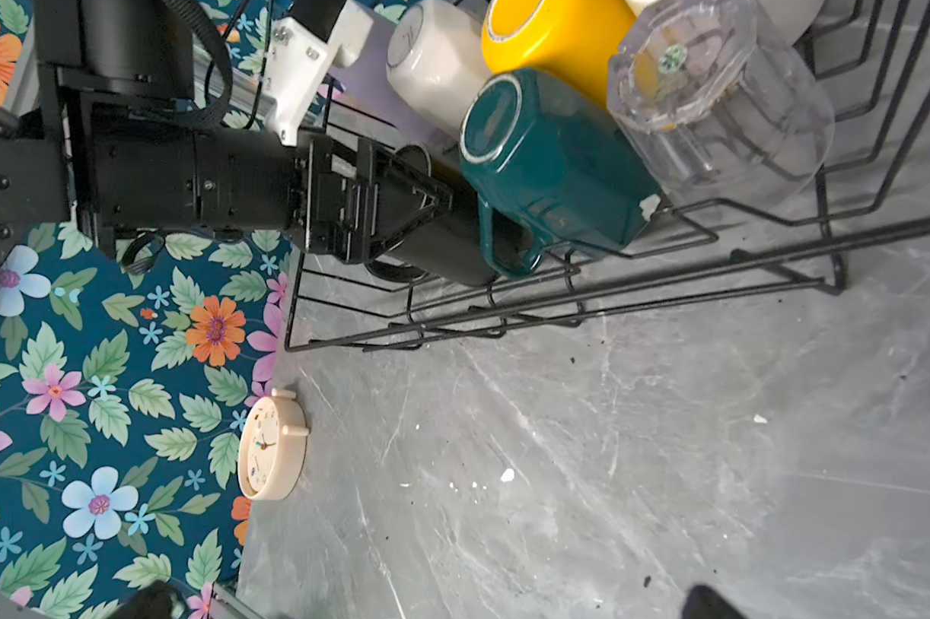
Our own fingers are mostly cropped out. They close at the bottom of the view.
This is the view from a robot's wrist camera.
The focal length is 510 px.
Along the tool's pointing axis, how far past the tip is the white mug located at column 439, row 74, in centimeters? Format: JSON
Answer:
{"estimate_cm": 35.2}
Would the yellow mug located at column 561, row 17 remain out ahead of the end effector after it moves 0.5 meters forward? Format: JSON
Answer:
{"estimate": false}
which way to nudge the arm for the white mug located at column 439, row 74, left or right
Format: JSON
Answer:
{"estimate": "right"}
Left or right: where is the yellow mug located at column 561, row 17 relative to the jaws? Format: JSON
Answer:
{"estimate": "right"}
